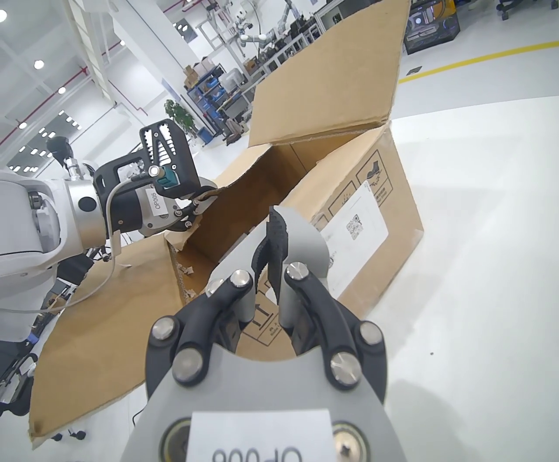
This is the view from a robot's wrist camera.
How far off is the spot at [455, 42] from whoever took this picture? No need to be exact. Spell it out.
Answer: one hundred seventy-seven centimetres
I want to know how far the spot at [472, 232] is from the camera. No need to be exact. Spell it out.
Answer: twenty-two centimetres
From where this photo was taken, how far away is the spot at [488, 98]? No need to be exact. Spell it out.
Answer: one hundred fourteen centimetres
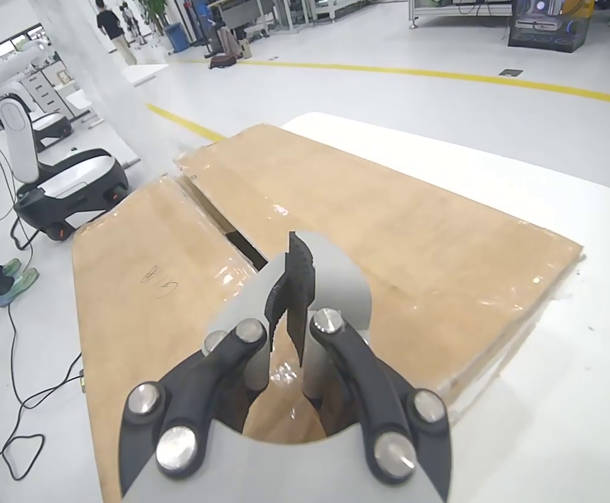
How far off is the spot at [294, 12] from whoever took this picture? No need to be exact. Spell it out.
Answer: four hundred thirty-four centimetres
I want to know how far the spot at [495, 21] is from the camera. No need to be exact. Spell it out.
Answer: two hundred sixty-four centimetres
From where this photo was taken, how far away is the spot at [571, 261]? No need to be exact. Spell it out.
Answer: thirteen centimetres
